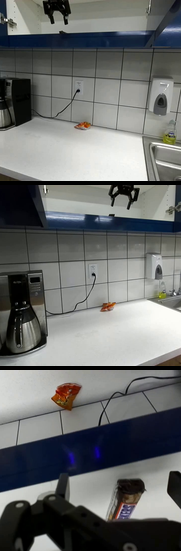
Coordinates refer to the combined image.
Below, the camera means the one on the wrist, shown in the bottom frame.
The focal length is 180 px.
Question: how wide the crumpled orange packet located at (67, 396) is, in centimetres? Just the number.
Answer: 9.3

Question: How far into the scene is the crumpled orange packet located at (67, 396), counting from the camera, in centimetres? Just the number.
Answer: 80.0

